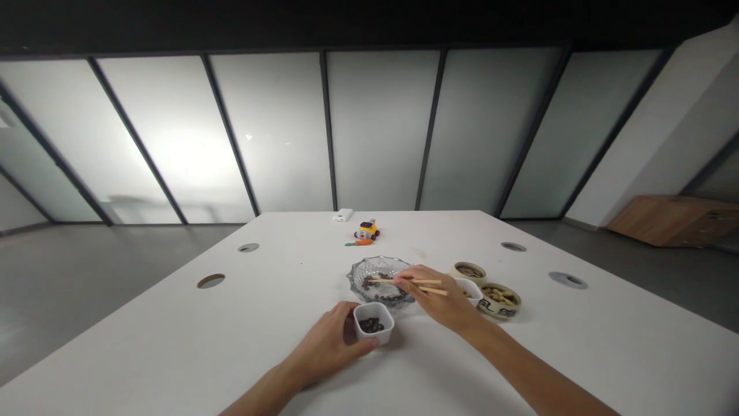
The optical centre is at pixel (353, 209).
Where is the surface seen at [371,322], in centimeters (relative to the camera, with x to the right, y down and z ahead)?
(3.5, 29.6, 35.4)

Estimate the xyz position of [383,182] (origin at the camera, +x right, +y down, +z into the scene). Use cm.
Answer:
(26.2, -31.6, 157.7)

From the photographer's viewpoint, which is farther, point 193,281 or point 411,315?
point 193,281

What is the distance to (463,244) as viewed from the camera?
2.162 feet

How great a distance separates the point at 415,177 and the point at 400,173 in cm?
32.2

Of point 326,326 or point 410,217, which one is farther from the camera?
point 410,217

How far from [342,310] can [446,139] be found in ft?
7.031

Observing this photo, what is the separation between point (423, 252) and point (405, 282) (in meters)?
0.354

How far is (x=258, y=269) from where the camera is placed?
1.762ft

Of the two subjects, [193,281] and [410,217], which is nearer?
[193,281]

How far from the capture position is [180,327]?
0.336 m

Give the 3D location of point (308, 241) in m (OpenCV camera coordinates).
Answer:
(-0.176, 0.167, 0.693)

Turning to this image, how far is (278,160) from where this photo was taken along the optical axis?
1.899m

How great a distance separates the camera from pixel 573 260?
56.5 cm

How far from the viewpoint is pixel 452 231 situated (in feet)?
2.434

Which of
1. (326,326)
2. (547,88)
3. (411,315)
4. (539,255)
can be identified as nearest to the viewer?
(326,326)

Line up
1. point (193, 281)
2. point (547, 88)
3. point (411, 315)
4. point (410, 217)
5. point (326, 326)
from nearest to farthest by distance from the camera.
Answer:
point (326, 326) → point (411, 315) → point (193, 281) → point (410, 217) → point (547, 88)

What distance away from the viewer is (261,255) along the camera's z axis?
612 millimetres

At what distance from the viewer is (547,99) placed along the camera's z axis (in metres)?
1.588

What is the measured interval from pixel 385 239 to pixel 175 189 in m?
2.963

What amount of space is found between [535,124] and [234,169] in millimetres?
3188

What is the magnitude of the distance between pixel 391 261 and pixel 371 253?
0.111 meters

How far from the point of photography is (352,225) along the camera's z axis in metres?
0.821
